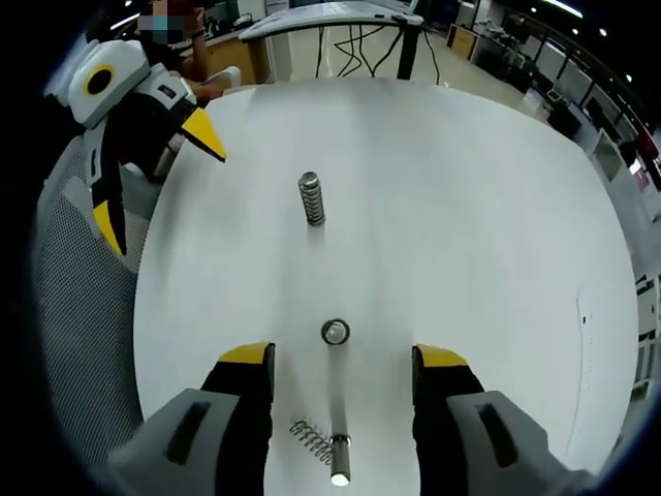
pixel (372, 186) depth estimate - 21.1 centimeters
range to pixel (483, 216) - 20.1 centimeters
distance pixel (325, 115) to pixel (483, 216) - 24.0 centimeters
larger camera distance pixel (479, 103) or pixel (325, 115) - Pixel (479, 103)
less depth (pixel (322, 329) vs pixel (320, 93)) - Pixel (322, 329)
pixel (251, 116) depth - 26.8 centimeters
